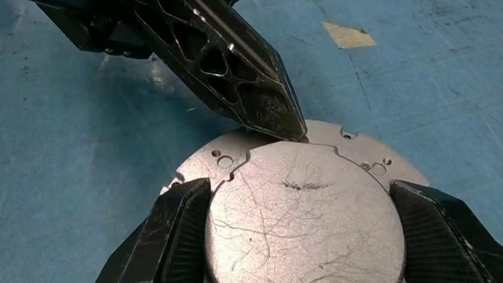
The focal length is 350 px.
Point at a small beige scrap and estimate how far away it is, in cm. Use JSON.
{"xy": [347, 37], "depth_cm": 20.3}
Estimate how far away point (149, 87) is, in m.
0.176
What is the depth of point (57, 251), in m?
0.125
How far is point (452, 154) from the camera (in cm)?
16.0
